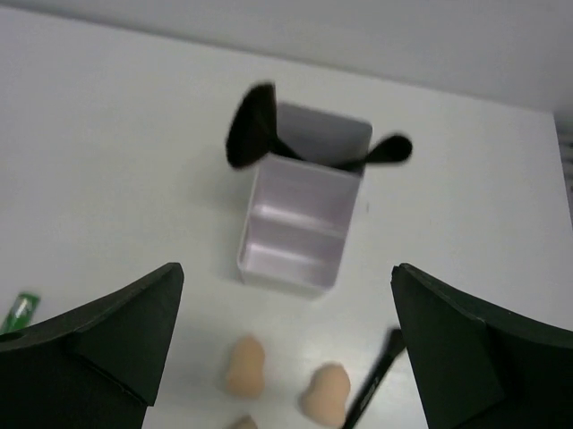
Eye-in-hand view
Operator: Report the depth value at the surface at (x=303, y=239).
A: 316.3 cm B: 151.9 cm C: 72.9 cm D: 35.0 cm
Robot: D
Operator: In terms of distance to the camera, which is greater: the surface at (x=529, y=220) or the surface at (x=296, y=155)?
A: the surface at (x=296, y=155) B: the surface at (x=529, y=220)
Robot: B
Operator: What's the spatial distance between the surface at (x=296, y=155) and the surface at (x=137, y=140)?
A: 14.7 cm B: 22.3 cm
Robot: B
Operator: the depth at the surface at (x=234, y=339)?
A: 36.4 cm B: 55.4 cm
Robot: A
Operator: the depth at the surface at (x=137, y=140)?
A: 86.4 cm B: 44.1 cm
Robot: B
